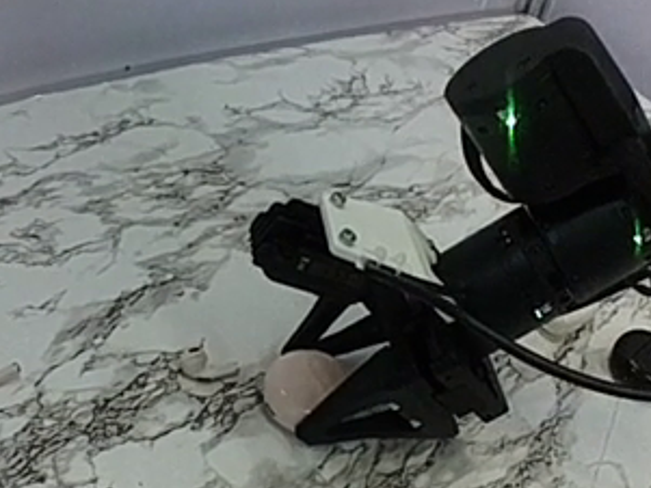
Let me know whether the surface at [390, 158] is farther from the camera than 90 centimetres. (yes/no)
no
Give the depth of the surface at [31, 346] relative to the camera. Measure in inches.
Its depth is about 15.3 inches.
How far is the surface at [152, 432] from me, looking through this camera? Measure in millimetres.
It's 366 millimetres away.
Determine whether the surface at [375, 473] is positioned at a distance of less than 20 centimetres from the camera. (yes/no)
no
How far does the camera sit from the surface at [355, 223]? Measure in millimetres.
Around 317 millimetres.
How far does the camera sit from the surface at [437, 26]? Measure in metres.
Estimated at 0.777 metres.
